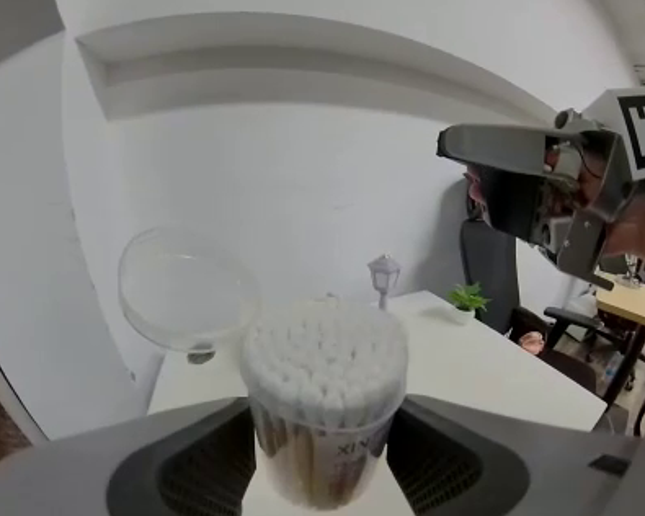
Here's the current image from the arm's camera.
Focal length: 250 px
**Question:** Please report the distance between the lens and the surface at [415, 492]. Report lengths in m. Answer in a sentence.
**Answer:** It's roughly 0.062 m from the lens.

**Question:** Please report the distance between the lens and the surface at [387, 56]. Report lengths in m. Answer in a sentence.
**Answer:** It's roughly 0.591 m from the lens.

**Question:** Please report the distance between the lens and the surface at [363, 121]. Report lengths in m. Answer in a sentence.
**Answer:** It's roughly 0.674 m from the lens.

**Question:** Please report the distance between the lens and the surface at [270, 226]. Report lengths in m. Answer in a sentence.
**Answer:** It's roughly 0.661 m from the lens.

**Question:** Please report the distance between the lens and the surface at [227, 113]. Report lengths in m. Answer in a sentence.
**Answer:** It's roughly 0.551 m from the lens.

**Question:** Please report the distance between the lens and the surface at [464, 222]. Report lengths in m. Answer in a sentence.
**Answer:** It's roughly 0.713 m from the lens.

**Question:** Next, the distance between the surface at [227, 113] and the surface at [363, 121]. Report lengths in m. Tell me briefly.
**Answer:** ~0.378 m

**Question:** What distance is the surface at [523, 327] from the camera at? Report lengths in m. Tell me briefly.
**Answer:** 0.840 m from the camera.

